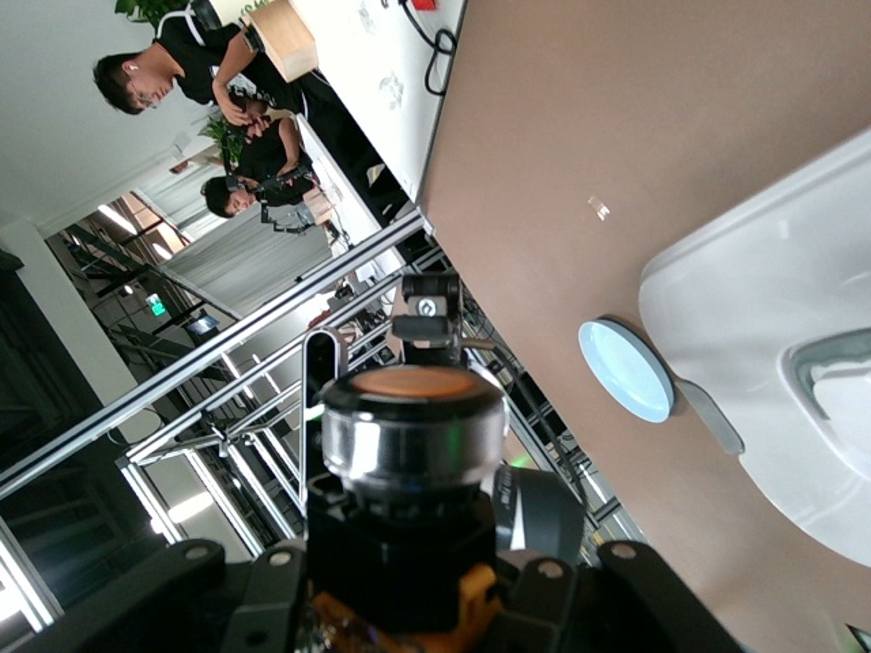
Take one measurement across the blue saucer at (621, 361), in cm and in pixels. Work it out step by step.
Real size: about 17.9 cm
Edges: (583, 324), (670, 411)
Size in pixels = sqrt((670 - 583)^2 + (411 - 324)^2) = 123 px
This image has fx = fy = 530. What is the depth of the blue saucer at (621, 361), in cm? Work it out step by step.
Depth = focal length * real size / size in pixels = 530 * 17.9 / 123 = 77.1 cm
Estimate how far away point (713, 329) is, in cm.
31.2
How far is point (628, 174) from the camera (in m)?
0.548
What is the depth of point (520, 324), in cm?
113.5
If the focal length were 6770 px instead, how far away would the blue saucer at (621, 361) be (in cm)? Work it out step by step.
Depth = focal length * real size / size in pixels = 6770 * 17.9 / 123 = 985.2 cm
